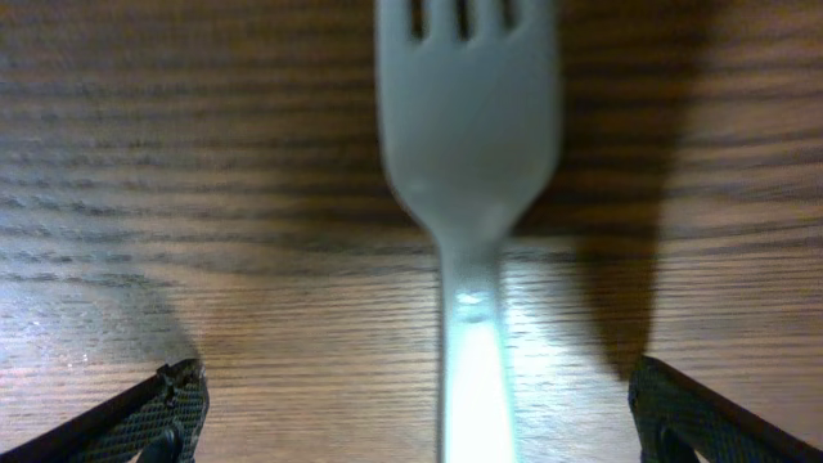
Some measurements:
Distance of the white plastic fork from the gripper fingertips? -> 66 millimeters
